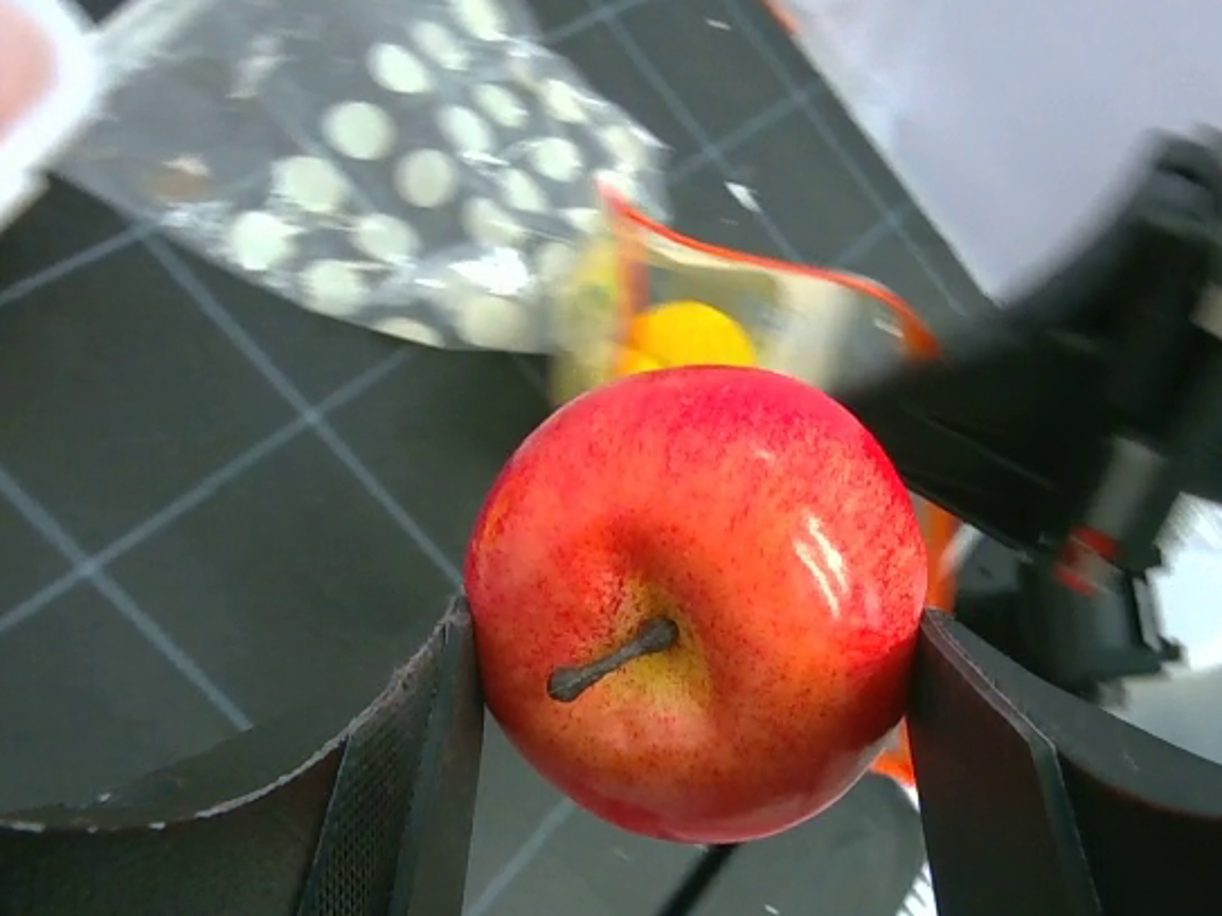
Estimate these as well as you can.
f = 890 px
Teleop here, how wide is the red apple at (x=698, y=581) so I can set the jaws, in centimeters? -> roughly 6.9 centimeters
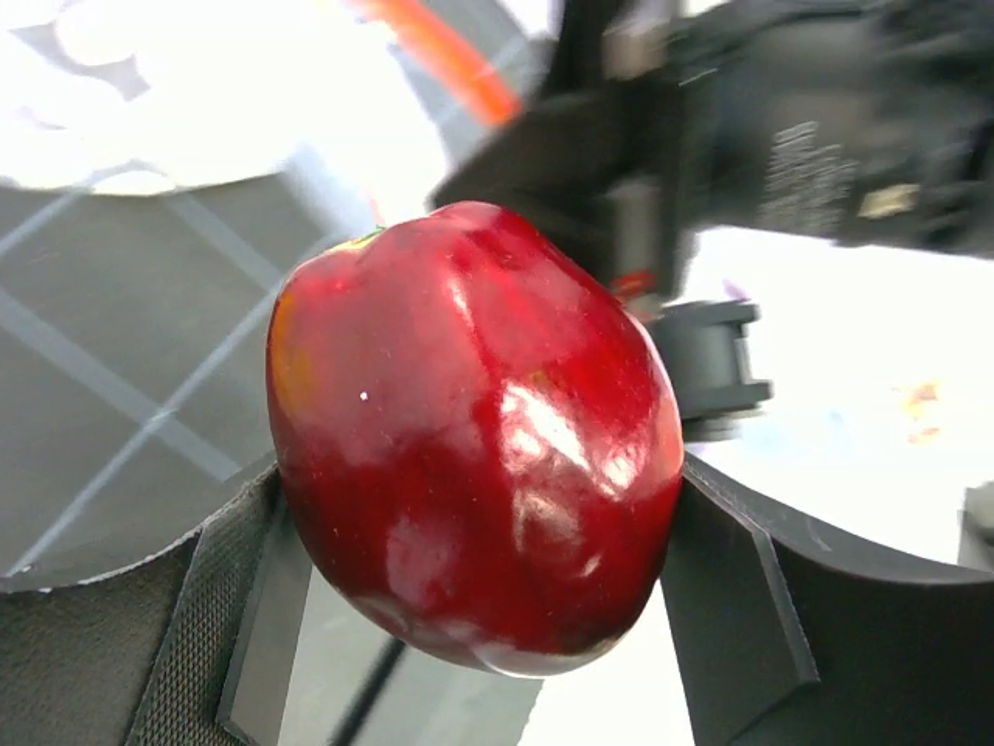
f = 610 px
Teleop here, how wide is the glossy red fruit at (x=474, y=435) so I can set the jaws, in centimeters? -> roughly 7.0 centimeters
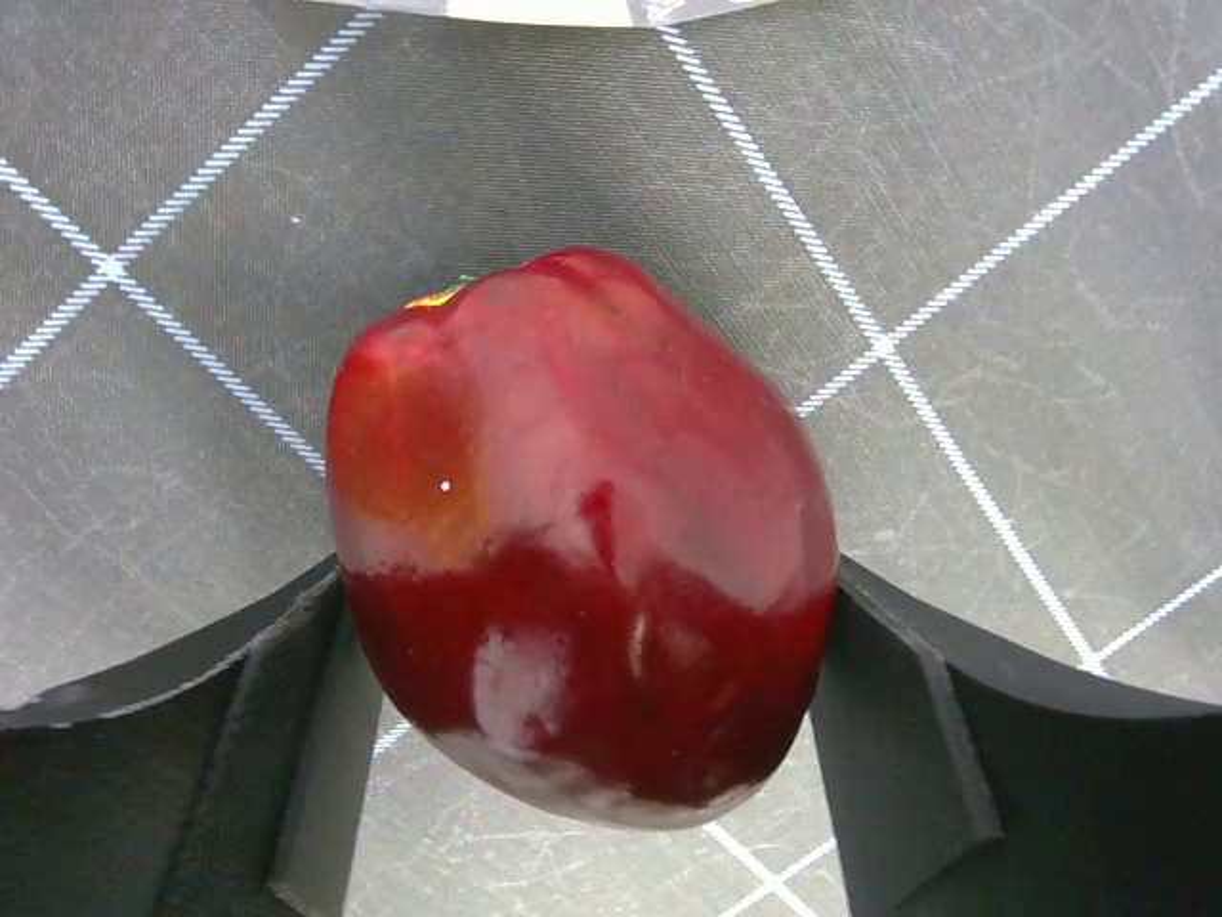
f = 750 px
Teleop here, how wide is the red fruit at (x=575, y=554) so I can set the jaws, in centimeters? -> roughly 7.3 centimeters
